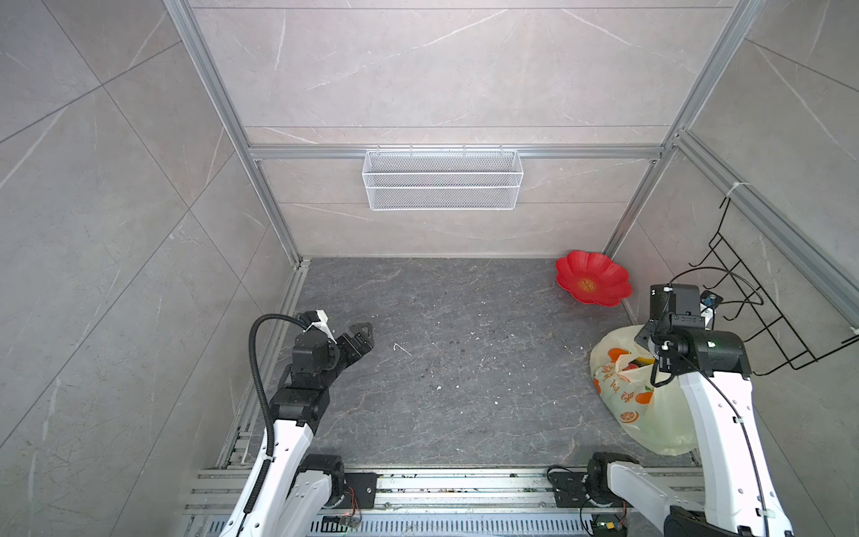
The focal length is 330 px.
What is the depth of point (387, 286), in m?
1.150
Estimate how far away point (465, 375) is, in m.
0.936
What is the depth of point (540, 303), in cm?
110.3
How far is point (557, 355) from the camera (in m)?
0.984
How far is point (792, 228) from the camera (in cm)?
61.6
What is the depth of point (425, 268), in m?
1.207
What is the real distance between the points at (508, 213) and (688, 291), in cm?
68.5
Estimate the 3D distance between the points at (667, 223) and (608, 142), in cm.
29.9
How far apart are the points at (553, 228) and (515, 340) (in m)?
0.442
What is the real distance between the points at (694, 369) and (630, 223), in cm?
83.0
